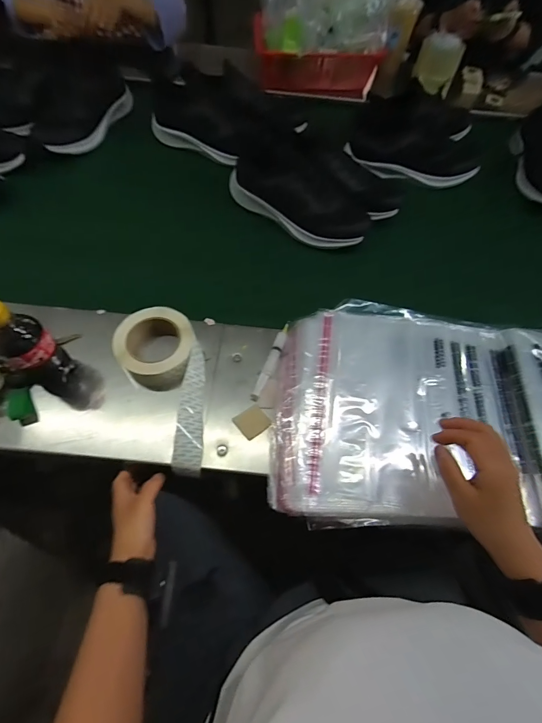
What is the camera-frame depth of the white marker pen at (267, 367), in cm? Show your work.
Edge pixels: (288, 324), (254, 401)
Physical span across the view ~ 13.4 cm
Apparent span = sqrt((288 - 254)**2 + (401 - 324)**2) = 84 px
Focal length ~ 360 px
Depth = focal length * physical span / apparent span = 360 * 13.4 / 84 = 57.4 cm
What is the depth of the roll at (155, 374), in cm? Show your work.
Edge pixels: (121, 321), (200, 475)
Physical span across the view ~ 25.4 cm
Apparent span = sqrt((200 - 121)**2 + (475 - 321)**2) = 173 px
Depth = focal length * physical span / apparent span = 360 * 25.4 / 173 = 52.9 cm
